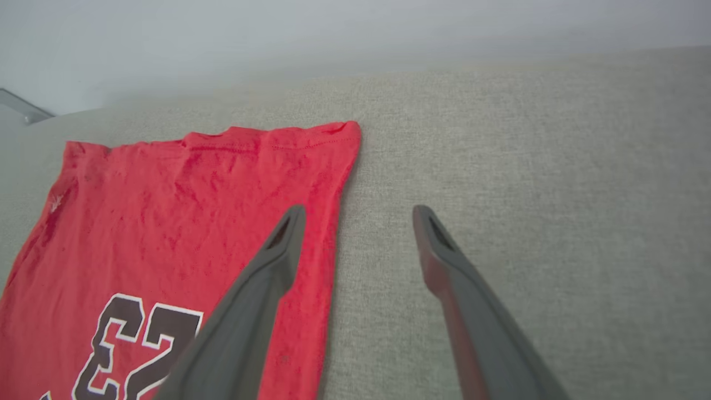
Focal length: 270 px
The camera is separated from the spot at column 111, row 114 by 339 mm.
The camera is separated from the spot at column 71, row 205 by 265 mm.
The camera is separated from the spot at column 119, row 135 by 306 mm.
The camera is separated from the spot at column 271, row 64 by 470 mm.
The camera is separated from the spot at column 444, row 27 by 375 mm.
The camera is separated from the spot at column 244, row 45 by 440 mm.
